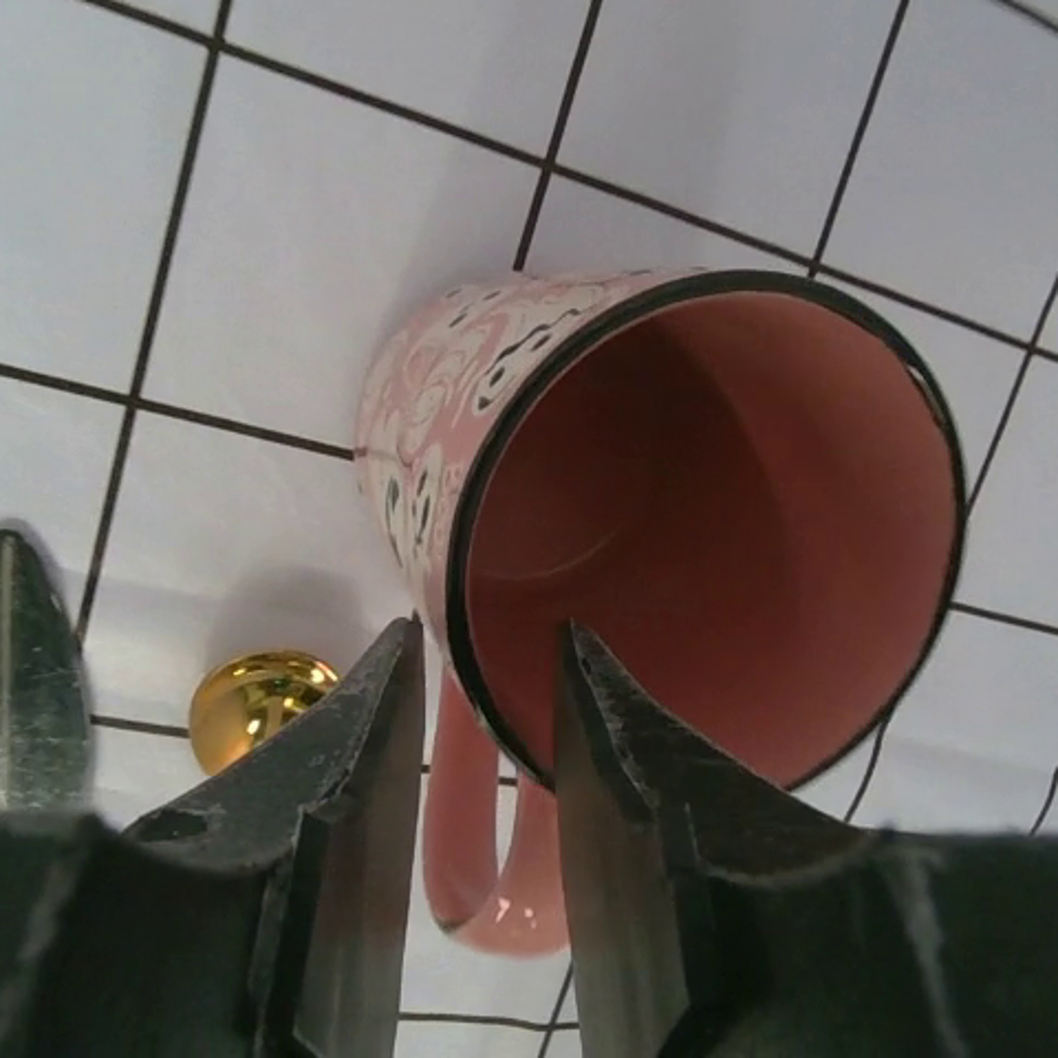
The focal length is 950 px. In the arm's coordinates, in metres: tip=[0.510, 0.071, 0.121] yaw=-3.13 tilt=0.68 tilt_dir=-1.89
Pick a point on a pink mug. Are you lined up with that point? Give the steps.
Pink mug: pixel (704, 510)
Going straight down, the gripper lands at: (489, 636)
Error right in the picture: about 0.068 m
Error up in the picture: about 0.001 m
Picture right, in the arm's axes = (cos(yaw), sin(yaw)) = (cos(-3.13), sin(-3.13)) = (-1.000, -0.012)
Picture up, in the arm's axes = (-sin(yaw), cos(yaw)) = (0.012, -1.000)
Move = error right * picture right + error up * picture up = 0.068 * (-1.000, -0.012) + 0.001 * (0.012, -1.000) = (-0.068, -0.002) m
Goal = tip + move = (0.510, 0.071) + (-0.068, -0.002) = (0.442, 0.069) m
Distance to move = sqrt((-0.068)^2 + (-0.002)^2) = 0.068 m
Lined up (within 0.02 m)? 0.068 >= 0.02, so no
